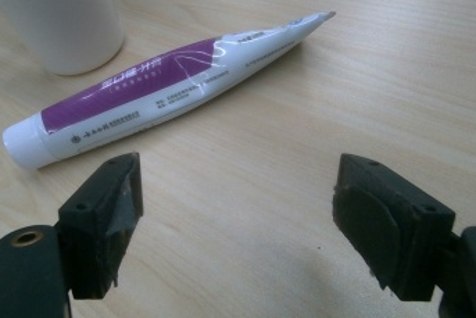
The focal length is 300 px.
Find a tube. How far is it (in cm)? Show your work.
Location: (176, 79)
Edge pixels: (12, 155), (331, 12)
Span in the image = √((331 - 12)² + (155 - 12)²) = 350 px
Real span ≈ 19.5 cm
Depth = focal length × real span / span in the image = 300 × 19.5 / 350 = 16.7 cm
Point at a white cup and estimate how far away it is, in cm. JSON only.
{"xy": [63, 15], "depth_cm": 18.8}
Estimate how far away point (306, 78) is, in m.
0.19
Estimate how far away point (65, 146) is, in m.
0.16
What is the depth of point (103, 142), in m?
0.17
